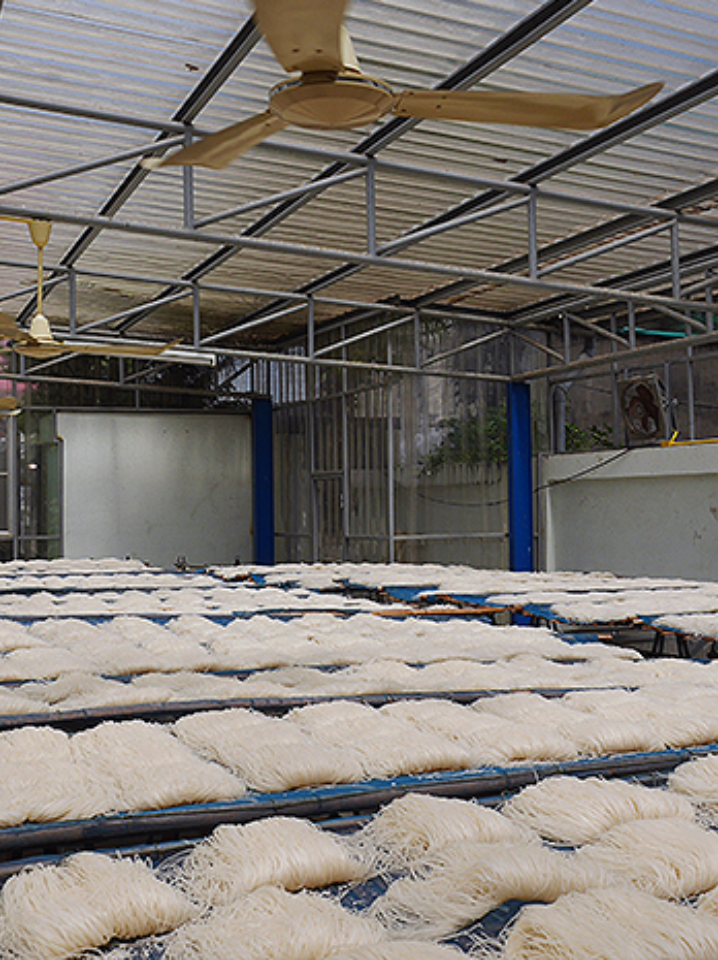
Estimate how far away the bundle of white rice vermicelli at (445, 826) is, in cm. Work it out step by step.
Edges: (357, 834), (534, 837)
Physical size ~ 37.6 cm
Size in pixels = sqrt((534 - 357)**2 + (837 - 834)**2) = 177 px
Focal length ~ 1090 px
Depth = focal length * physical size / size in pixels = 1090 * 37.6 / 177 = 231.5 cm
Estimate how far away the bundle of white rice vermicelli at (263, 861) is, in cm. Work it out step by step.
Edges: (178, 876), (354, 846)
Physical size ~ 34.2 cm
Size in pixels = sqrt((354 - 178)**2 + (876 - 846)**2) = 179 px
Depth = focal length * physical size / size in pixels = 1090 * 34.2 / 179 = 208.3 cm
